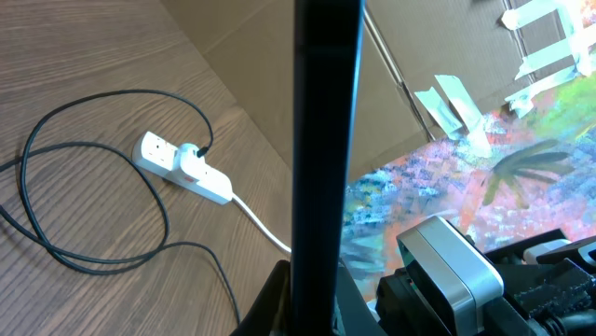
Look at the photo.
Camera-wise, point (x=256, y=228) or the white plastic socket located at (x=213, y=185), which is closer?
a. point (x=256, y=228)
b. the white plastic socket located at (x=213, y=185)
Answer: b
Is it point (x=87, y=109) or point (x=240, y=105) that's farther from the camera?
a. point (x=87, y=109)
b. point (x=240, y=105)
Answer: b
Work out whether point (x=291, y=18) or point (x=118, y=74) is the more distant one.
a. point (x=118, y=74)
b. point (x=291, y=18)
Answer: b
